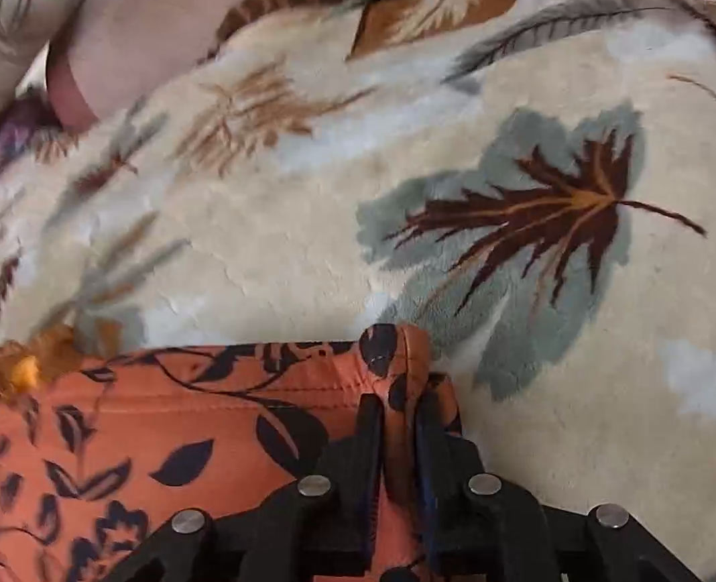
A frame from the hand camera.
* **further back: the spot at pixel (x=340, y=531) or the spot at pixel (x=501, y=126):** the spot at pixel (x=501, y=126)
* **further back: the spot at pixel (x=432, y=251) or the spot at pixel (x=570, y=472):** the spot at pixel (x=432, y=251)
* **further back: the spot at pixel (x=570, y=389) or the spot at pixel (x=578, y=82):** the spot at pixel (x=578, y=82)
